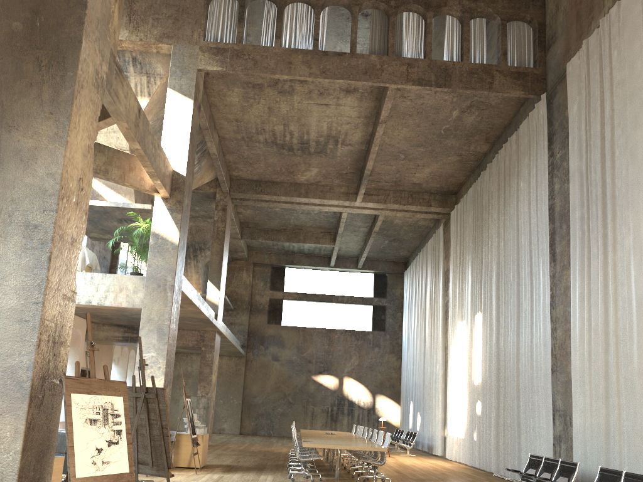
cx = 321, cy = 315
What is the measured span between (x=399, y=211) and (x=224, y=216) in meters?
6.41

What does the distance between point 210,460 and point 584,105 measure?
1132 cm

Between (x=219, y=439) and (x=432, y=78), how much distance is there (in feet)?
53.3

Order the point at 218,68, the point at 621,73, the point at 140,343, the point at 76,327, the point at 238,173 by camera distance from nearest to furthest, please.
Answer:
the point at 140,343, the point at 621,73, the point at 218,68, the point at 76,327, the point at 238,173

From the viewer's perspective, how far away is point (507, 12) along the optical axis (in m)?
13.0

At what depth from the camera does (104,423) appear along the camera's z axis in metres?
4.66

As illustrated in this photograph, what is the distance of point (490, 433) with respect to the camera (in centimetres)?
1439

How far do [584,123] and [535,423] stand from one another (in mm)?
6106

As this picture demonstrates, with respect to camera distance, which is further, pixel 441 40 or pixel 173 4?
pixel 441 40

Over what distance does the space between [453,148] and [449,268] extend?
198 inches

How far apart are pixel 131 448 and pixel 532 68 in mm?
12369

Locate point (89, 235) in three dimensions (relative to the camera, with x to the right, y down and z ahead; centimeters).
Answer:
(-696, -240, 1656)

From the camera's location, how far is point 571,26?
11.6 metres

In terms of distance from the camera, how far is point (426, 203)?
19.8 m

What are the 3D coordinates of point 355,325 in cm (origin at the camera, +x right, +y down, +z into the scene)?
(347, 102, 5701)

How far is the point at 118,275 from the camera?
11922 millimetres

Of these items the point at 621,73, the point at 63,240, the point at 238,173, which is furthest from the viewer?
the point at 238,173

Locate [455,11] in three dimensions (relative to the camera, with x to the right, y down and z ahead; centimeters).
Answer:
(317, -718, 1303)

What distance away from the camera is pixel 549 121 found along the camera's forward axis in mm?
12444

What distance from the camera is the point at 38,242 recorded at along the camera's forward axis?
15.1 ft

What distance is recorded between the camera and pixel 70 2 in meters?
4.99

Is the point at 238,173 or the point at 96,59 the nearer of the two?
the point at 96,59

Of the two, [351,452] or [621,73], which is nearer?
[621,73]
